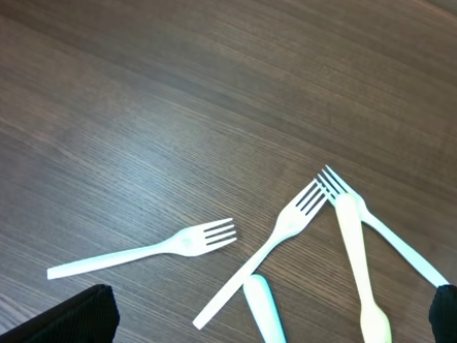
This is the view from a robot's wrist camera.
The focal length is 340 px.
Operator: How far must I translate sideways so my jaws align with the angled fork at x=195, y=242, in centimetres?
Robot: 7 centimetres left, roughly.
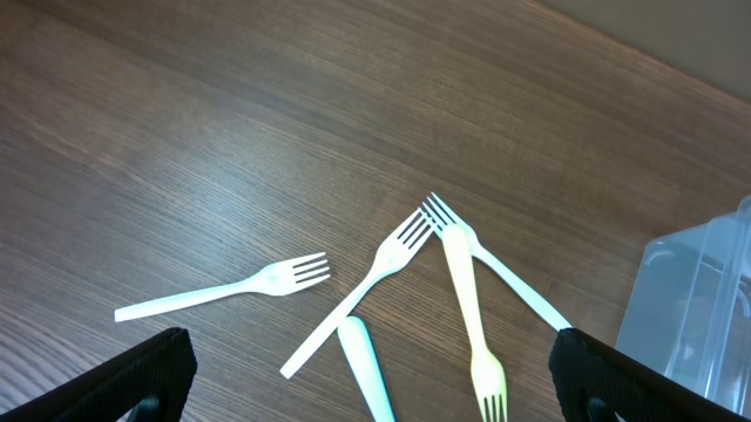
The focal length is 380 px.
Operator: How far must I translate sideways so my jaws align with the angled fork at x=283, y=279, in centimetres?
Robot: 7 centimetres left, roughly.
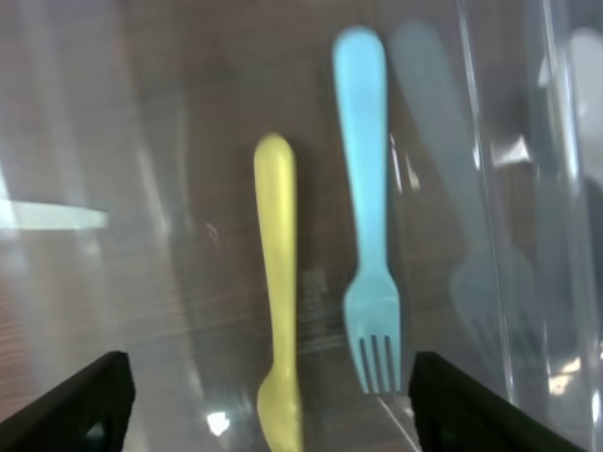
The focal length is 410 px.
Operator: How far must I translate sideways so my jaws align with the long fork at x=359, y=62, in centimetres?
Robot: 4 centimetres right, roughly.
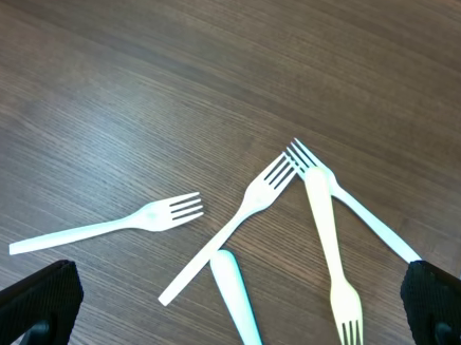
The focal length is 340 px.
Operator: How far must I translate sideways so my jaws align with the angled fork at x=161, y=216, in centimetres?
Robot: 7 centimetres left, roughly.
